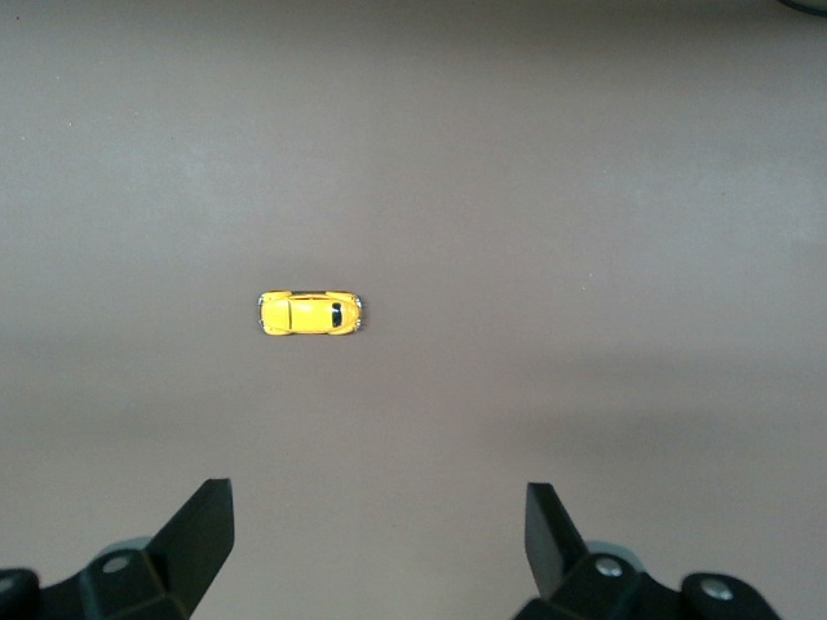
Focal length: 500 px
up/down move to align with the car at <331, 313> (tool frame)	1.7 centimetres up
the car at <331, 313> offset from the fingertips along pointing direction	36.4 centimetres
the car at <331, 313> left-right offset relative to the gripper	7.5 centimetres left
